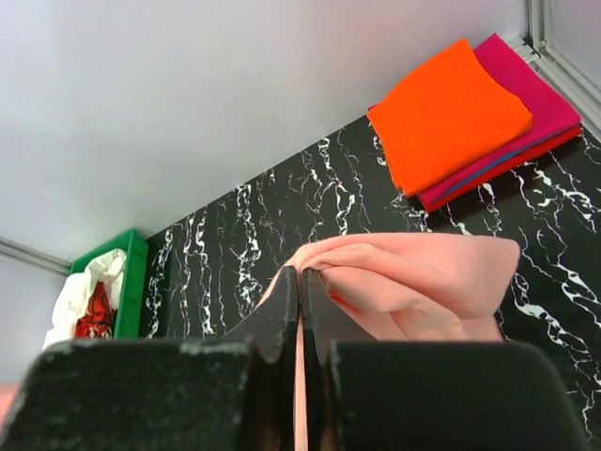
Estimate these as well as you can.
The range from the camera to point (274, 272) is 27 in.
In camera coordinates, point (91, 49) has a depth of 22 in.
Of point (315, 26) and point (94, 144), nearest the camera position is point (315, 26).
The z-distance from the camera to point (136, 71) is 24 in.
